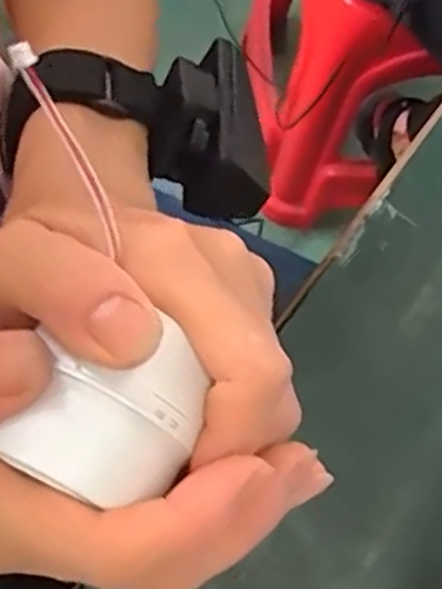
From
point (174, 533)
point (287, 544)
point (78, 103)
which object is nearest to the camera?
point (174, 533)

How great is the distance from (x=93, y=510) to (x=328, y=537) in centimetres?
17.4

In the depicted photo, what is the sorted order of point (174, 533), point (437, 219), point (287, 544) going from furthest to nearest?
point (437, 219), point (287, 544), point (174, 533)

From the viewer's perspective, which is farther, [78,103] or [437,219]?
[437,219]

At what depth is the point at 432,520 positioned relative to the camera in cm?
32.9

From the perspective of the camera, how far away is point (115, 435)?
7.16 inches

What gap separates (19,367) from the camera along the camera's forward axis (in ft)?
0.590

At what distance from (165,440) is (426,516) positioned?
18.8 cm

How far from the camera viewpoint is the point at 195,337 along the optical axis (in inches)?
7.39

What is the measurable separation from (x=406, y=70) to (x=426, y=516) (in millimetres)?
622

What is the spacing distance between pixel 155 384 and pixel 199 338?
0.050 feet

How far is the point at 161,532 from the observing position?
178 millimetres

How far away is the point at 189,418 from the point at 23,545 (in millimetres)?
49

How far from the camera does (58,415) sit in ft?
0.600

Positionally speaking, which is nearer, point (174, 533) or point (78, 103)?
point (174, 533)

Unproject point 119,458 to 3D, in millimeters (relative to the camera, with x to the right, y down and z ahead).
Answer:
(-24, 39, 181)

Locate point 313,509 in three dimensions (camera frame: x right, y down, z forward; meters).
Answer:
(0.040, 0.093, 0.328)

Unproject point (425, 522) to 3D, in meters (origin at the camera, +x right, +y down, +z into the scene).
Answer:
(0.089, 0.100, 0.329)

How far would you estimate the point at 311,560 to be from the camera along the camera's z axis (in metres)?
0.323

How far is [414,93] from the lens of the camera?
92.9 centimetres

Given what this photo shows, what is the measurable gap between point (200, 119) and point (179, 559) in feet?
0.549

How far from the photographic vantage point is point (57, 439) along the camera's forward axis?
7.15 inches
